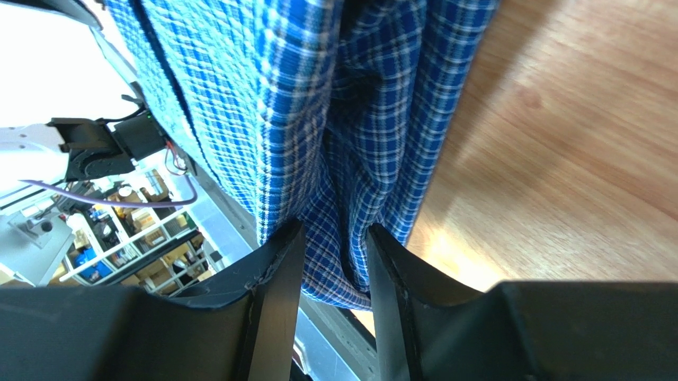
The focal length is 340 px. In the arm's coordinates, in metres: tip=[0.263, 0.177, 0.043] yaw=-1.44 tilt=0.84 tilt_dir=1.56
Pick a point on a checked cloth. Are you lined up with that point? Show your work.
Checked cloth: pixel (319, 104)
Spot straight below the gripper: (337, 225)
Offset right in the image ≈ 0.006 m (measured in the arm's xy plane; from this camera angle, the point appears left of the landing spot)
Offset up in the image ≈ 0.067 m
Image right, in the arm's axes = (cos(yaw), sin(yaw)) = (cos(-1.44), sin(-1.44)) = (0.130, -0.991)
Image up, in the arm's axes = (-sin(yaw), cos(yaw)) = (0.991, 0.130)
Move = offset right * image right + offset up * image up = 0.006 * (0.130, -0.991) + 0.067 * (0.991, 0.130) = (0.067, 0.003) m
Target = tip + move = (0.263, 0.177) + (0.067, 0.003) = (0.330, 0.180) m
Distance to move = sqrt(0.067^2 + 0.003^2) = 0.067 m
Lined up (within 0.02 m)? 0.067 >= 0.02, so no
